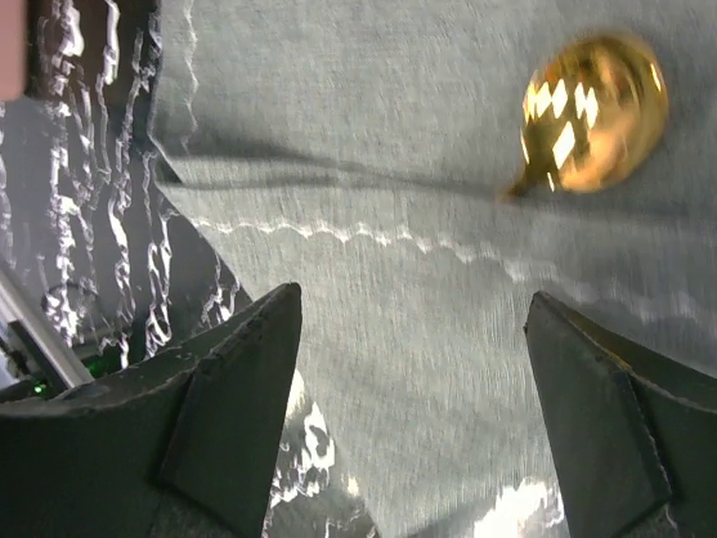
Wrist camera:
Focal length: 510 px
**Question:** How big is the gap between the gripper tips and the gold spoon at pixel x=596, y=107, in centimeters? Tell me briefly.
**Answer:** 7.5 cm, roughly.

**Question:** Moving forward 22 cm along where it's aimed, does the hand stay short of the cloth at pixel x=350, y=62? True or false?
**Answer:** False

